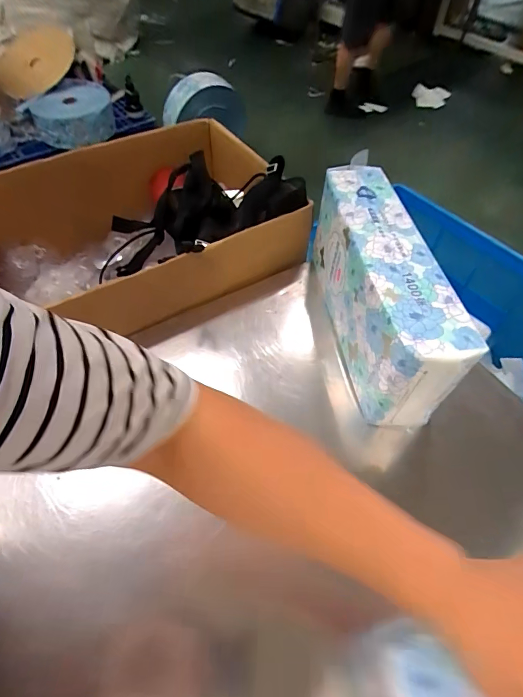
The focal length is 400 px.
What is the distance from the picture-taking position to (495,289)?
1424 mm

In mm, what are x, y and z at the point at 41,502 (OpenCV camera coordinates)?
(-258, 180, 472)

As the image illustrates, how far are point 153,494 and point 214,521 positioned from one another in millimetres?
75

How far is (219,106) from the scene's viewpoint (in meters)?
2.045

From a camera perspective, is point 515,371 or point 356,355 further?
point 515,371

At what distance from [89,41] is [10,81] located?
19.13 inches

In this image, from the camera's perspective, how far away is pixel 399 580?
0.247 metres

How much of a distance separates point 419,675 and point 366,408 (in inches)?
11.41

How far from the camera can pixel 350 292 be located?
1.800 ft

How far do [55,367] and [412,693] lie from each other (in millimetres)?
293

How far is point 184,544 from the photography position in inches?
18.03

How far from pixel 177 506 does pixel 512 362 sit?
1.381 metres

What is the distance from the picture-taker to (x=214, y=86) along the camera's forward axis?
1.923 meters

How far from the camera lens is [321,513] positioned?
25.3cm

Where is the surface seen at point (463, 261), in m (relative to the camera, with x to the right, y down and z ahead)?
(0.706, -0.305, 1.417)

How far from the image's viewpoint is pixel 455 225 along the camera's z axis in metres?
1.353

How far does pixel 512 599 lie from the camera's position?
0.239 meters

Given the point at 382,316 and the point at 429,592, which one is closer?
the point at 429,592

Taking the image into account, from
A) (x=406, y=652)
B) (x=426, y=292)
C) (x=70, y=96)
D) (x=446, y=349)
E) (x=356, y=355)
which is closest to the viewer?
(x=406, y=652)

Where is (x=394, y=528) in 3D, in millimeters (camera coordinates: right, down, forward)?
(81, 110, 247)

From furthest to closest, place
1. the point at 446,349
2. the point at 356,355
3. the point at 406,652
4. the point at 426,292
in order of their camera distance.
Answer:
the point at 356,355 → the point at 426,292 → the point at 446,349 → the point at 406,652

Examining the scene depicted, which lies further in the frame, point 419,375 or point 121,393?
point 419,375

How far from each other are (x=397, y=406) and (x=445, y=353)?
99 mm
